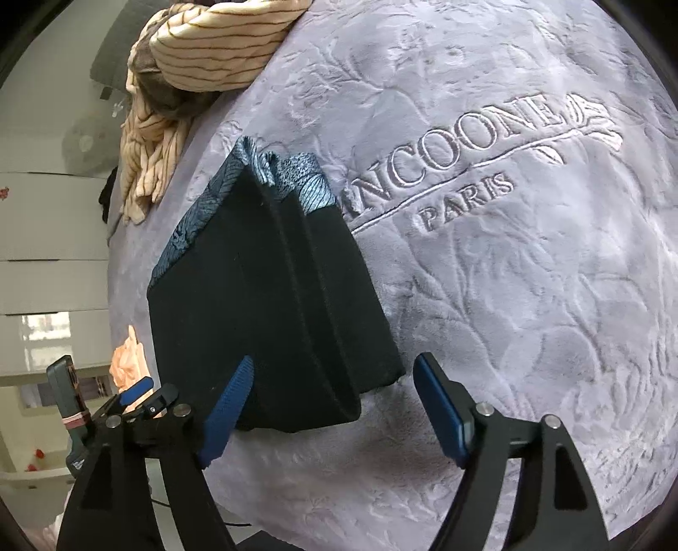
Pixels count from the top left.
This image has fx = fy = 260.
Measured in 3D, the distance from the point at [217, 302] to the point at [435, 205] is 161 millimetres.
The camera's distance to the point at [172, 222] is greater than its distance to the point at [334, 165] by 163 millimetres.
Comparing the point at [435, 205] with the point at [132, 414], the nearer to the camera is the point at [435, 205].
